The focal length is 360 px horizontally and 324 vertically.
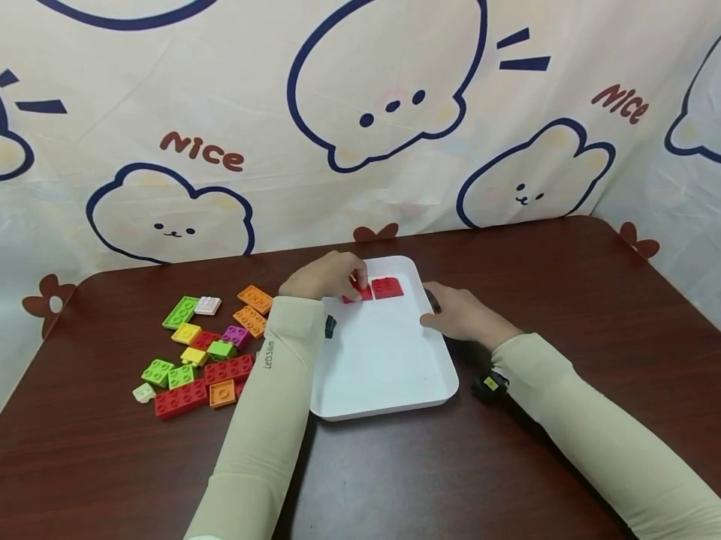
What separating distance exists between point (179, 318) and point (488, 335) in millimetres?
453

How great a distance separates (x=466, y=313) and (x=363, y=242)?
0.308 meters

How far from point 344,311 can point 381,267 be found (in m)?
0.102

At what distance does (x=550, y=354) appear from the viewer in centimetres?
38.5

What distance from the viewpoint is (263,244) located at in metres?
0.653

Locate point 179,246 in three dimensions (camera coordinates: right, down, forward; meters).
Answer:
(-0.316, -0.047, 0.623)

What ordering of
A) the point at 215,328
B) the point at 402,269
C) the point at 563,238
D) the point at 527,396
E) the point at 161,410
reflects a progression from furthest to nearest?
the point at 563,238 → the point at 402,269 → the point at 215,328 → the point at 161,410 → the point at 527,396

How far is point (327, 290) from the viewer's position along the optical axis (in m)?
0.469

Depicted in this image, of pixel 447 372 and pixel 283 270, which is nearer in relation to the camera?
pixel 447 372

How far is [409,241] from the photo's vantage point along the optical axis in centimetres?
70.3

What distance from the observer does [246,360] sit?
19.35 inches

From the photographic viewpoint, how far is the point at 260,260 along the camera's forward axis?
26.60 inches

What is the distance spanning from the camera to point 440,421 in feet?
1.432

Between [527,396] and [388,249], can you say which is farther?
[388,249]

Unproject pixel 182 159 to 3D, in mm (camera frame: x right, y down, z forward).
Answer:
(-243, -168, 488)

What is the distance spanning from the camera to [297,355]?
1.321ft

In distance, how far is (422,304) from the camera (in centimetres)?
57.2

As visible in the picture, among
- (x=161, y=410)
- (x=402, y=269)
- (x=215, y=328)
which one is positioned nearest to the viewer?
(x=161, y=410)

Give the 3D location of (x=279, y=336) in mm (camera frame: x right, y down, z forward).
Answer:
(-93, 85, 408)

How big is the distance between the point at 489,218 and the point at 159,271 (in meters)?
0.620

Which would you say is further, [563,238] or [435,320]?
[563,238]

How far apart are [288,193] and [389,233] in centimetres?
21.4

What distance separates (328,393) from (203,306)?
0.257 metres
